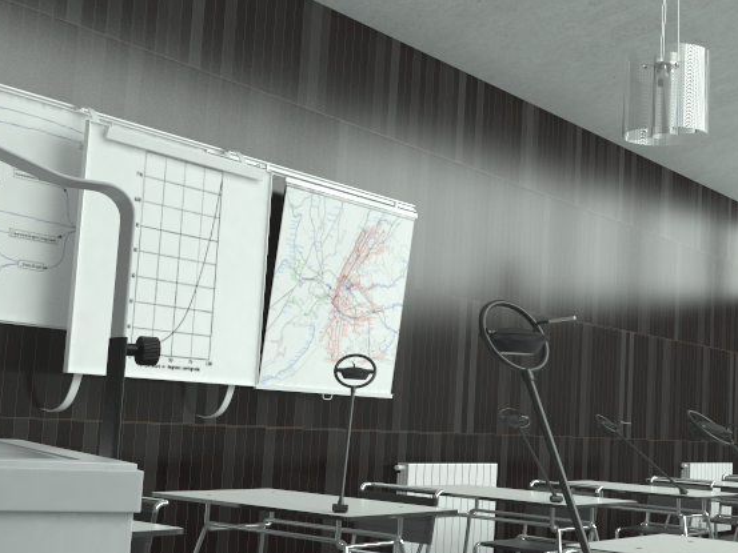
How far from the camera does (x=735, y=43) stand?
27.3 ft

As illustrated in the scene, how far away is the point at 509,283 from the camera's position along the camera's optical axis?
27.1 feet

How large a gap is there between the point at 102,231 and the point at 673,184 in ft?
22.5

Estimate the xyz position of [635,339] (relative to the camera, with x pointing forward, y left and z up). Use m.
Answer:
(9.92, -2.19, -0.52)

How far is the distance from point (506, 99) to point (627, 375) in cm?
275

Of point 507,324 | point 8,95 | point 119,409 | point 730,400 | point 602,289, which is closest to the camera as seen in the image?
point 119,409

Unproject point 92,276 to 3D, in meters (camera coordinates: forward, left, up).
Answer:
(4.94, 1.17, 0.00)

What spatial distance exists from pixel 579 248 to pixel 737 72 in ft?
5.52

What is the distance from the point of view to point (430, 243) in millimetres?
7471

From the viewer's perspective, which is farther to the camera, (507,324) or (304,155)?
(507,324)

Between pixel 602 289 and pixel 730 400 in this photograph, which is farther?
pixel 730 400

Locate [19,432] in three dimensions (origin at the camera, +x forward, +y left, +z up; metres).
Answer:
(4.88, 1.47, -0.66)

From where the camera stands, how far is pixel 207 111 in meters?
5.89

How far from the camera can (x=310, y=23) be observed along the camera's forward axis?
6.60m

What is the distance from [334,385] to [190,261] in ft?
4.71

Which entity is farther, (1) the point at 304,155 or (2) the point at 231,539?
(1) the point at 304,155

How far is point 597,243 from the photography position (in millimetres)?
9386

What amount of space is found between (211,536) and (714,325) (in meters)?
6.88

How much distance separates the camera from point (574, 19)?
7493mm

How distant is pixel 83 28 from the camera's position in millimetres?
5267

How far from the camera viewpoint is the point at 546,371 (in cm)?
865

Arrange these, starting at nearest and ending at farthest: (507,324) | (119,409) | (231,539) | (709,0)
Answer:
1. (119,409)
2. (231,539)
3. (709,0)
4. (507,324)

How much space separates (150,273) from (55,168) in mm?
619
